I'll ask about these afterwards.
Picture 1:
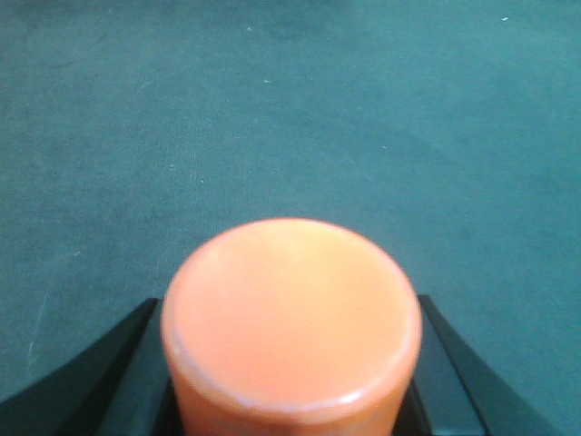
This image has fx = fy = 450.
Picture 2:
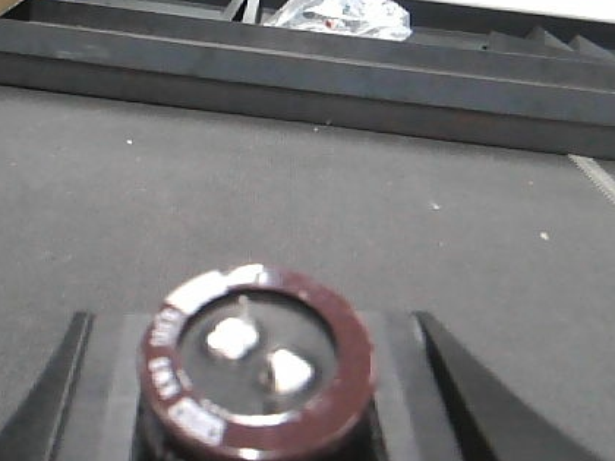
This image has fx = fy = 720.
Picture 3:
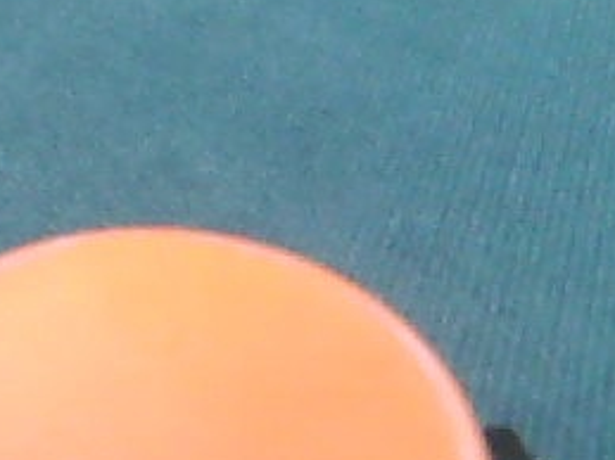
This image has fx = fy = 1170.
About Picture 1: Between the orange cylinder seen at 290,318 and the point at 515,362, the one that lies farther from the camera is the point at 515,362.
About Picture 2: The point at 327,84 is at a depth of 78.8cm.
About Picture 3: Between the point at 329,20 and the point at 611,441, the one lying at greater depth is the point at 329,20.
